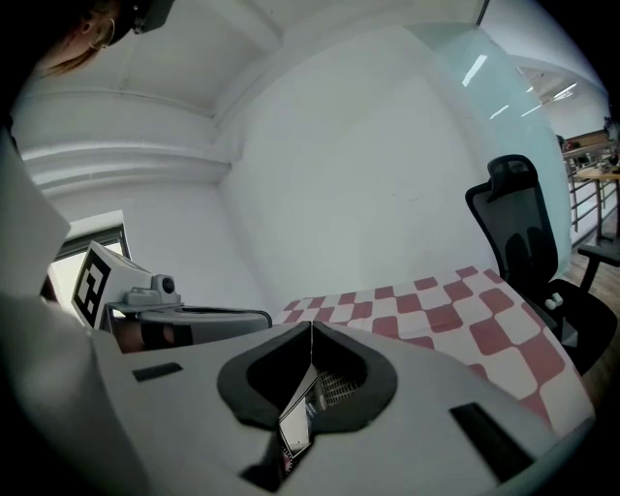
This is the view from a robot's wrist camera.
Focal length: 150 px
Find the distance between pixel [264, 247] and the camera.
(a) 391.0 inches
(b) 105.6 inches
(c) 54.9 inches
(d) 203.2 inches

c

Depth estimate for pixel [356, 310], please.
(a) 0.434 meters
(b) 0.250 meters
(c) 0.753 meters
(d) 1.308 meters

a

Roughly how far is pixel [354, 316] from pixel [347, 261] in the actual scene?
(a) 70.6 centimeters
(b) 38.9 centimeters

a

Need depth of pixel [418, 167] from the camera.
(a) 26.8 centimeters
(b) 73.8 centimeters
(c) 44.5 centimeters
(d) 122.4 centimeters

b

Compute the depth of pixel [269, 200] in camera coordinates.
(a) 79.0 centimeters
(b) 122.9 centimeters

b

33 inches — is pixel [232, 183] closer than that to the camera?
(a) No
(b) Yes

a

